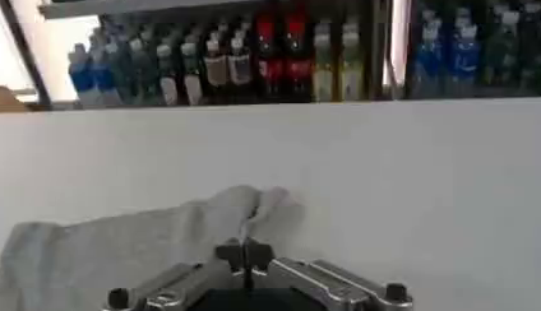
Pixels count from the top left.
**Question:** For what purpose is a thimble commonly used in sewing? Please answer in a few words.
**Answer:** Protecting the finger

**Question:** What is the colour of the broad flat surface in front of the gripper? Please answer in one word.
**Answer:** White

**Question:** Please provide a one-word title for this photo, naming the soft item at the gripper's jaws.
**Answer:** Cloth

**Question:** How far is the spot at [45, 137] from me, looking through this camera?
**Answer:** The spot at [45, 137] sits about 35.9 cm away.

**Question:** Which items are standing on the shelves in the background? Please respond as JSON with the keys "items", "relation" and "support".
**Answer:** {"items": "bottles", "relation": "on", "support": "shelves"}

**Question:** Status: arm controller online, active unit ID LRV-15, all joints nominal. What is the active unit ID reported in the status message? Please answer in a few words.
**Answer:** LRV-15

